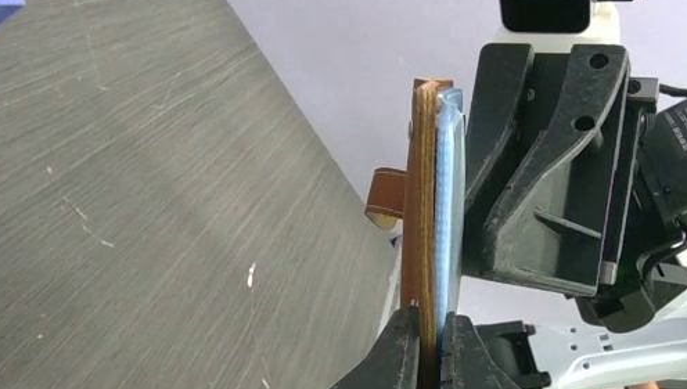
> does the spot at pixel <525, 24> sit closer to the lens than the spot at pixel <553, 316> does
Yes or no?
Yes.
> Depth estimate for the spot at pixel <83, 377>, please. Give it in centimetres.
32.1
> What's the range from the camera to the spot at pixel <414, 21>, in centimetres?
67.2
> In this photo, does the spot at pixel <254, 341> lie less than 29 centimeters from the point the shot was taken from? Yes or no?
No.
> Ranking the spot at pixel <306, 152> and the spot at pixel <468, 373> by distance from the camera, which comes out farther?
spot at pixel <306, 152>
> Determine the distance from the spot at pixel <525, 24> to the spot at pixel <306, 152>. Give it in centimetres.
42.5
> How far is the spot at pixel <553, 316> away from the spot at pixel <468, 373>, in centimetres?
75.5
